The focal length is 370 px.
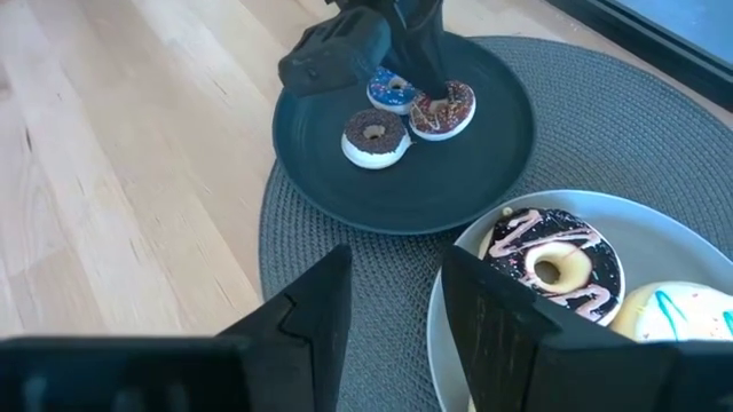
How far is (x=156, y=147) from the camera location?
317 mm

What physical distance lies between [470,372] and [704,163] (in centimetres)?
31.1

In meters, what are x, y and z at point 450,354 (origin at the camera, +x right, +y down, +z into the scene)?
(0.050, 0.085, 0.214)

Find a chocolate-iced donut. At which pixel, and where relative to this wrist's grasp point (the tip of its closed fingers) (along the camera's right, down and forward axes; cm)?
[552,266], offset (10.7, 1.8, 12.0)

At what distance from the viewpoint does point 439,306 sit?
0.723 feet

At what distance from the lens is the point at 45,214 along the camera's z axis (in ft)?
0.959

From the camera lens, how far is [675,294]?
20.3 cm

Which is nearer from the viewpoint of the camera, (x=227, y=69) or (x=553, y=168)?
(x=553, y=168)

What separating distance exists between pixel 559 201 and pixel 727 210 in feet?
0.418

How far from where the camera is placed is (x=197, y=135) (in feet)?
1.050

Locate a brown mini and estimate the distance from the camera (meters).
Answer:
(375, 136), 0.280 meters

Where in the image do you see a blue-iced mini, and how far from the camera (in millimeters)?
[389, 87], 301 millimeters

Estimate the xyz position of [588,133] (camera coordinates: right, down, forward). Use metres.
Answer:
(0.180, -0.060, 0.296)

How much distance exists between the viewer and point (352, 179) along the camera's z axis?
28.0 cm

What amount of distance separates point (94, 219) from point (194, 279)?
0.104 meters

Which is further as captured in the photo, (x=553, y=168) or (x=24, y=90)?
(x=24, y=90)

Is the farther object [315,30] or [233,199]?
[233,199]

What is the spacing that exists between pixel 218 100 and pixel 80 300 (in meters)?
0.194

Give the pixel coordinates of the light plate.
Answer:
[440, 334]

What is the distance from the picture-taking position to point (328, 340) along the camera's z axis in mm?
69

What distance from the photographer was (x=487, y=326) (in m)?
0.076
